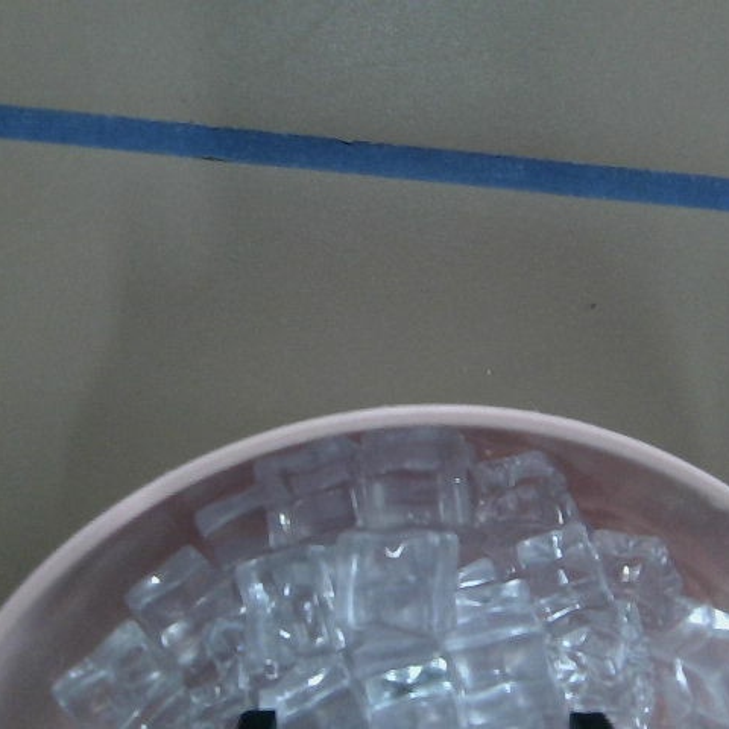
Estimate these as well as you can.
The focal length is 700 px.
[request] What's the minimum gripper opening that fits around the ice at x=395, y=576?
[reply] Around 2.9 cm
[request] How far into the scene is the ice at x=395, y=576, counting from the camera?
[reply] Around 16.3 cm
